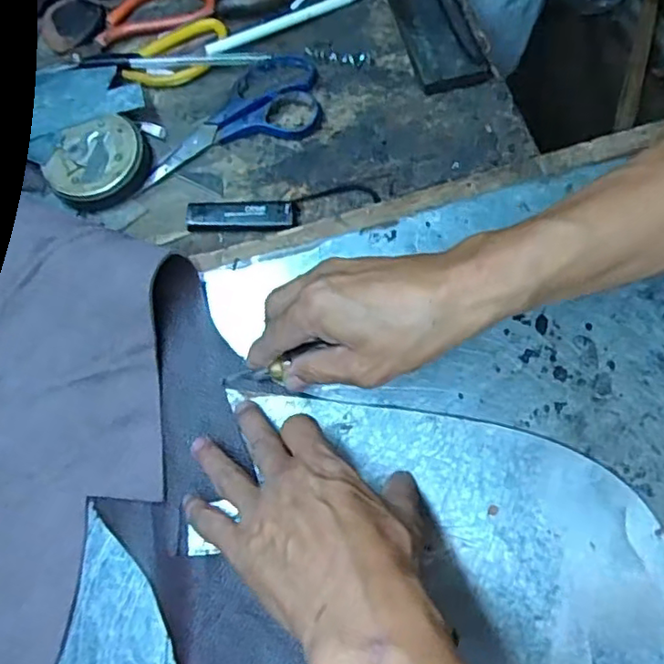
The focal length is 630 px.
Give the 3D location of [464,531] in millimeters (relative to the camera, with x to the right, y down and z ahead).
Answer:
(80, 121, 383)

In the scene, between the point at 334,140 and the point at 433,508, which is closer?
the point at 433,508

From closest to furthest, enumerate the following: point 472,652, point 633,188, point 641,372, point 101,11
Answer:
point 633,188, point 472,652, point 641,372, point 101,11

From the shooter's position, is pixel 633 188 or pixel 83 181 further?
pixel 83 181

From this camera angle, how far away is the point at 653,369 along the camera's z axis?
1.319 ft

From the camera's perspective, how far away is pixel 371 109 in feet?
1.64

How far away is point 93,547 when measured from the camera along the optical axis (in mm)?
397

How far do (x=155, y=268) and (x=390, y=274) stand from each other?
0.526ft

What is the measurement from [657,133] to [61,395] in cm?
44.5

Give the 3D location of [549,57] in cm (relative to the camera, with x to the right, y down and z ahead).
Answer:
(50.4, -63.4, 146.7)

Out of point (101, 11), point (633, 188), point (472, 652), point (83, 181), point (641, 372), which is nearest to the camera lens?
point (633, 188)

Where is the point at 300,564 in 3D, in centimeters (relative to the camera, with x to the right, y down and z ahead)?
(-1.4, 10.5, 28.5)

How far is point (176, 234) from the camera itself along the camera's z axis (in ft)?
1.57

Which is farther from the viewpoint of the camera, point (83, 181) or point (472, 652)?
point (83, 181)

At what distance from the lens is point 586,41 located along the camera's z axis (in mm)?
1463

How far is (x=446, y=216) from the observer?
1.430 feet

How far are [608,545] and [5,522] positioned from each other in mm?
372

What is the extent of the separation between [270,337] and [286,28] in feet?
0.95

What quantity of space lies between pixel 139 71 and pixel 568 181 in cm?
34.2

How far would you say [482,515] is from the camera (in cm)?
38.5

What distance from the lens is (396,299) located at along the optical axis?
32.5 cm

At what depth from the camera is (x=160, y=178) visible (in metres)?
0.49

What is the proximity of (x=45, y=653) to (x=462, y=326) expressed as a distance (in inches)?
12.37
